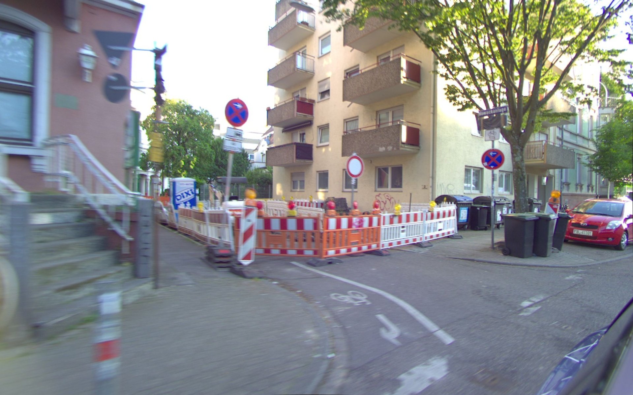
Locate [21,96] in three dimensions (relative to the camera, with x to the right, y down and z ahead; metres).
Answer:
(-5.10, -1.64, 5.74)

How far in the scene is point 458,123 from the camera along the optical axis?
15.0m

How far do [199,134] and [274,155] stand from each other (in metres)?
29.0

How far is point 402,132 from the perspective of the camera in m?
13.8

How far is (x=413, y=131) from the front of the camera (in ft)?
47.3

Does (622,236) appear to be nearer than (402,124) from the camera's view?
Yes

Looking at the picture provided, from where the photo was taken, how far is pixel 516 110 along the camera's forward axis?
9448 millimetres

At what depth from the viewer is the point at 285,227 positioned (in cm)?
757

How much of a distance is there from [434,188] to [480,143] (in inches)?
169

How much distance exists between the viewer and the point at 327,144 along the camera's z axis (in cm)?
2002

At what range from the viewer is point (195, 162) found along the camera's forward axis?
43.8 m

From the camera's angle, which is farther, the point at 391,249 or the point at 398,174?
the point at 398,174

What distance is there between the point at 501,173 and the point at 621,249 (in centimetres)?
858

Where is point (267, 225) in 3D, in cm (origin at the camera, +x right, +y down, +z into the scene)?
(-104, 72, 766)

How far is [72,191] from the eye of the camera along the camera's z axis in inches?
232

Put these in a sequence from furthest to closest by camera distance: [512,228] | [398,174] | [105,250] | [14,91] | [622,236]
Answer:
[398,174] → [622,236] → [512,228] → [14,91] → [105,250]

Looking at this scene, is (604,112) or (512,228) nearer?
(512,228)

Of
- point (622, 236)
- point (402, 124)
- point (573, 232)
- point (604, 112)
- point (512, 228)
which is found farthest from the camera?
point (604, 112)

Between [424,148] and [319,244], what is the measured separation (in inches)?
295

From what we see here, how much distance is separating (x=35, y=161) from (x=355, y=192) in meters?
14.3

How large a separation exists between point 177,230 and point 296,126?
38.5 feet

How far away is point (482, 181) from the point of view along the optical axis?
16658 mm

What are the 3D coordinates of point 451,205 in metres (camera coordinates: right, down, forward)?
(4.74, 0.38, 11.15)
